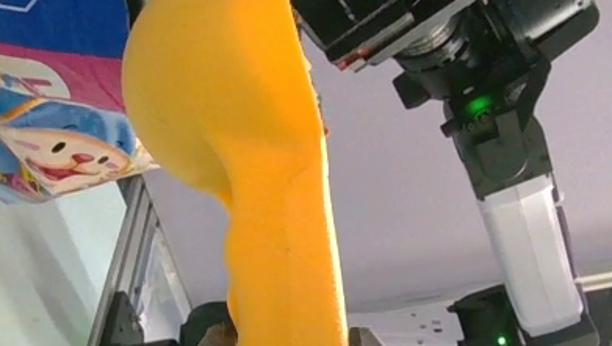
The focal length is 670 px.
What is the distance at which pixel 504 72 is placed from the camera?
452 millimetres

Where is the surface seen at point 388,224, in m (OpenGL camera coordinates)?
(0.115, -0.073, -0.935)

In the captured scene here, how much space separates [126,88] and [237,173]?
39 mm

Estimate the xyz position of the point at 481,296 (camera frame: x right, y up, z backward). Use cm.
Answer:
(17.0, -12.0, -64.3)

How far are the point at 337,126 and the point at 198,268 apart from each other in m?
0.293

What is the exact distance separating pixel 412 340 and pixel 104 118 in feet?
1.300

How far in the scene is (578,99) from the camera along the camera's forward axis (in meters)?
0.854

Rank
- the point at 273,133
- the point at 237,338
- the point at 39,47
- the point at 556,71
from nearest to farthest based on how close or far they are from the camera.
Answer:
the point at 237,338 < the point at 273,133 < the point at 39,47 < the point at 556,71

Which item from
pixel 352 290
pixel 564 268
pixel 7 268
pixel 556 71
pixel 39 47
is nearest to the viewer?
pixel 39 47

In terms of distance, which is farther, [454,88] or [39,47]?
[454,88]

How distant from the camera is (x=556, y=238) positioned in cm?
53.2

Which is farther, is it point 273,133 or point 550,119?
point 550,119

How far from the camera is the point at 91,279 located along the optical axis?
66.0cm

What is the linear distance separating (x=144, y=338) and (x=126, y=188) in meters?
0.194

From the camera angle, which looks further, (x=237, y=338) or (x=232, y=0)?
(x=232, y=0)

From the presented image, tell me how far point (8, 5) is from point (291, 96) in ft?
0.543

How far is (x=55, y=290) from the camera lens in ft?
1.876

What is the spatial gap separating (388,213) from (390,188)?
1.52 inches

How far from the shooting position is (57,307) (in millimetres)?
569

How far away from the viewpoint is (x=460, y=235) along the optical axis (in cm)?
94.7

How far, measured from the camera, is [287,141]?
0.483ft

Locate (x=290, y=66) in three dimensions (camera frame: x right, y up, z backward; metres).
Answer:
(-0.003, 0.023, -0.151)

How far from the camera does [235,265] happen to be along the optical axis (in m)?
0.132
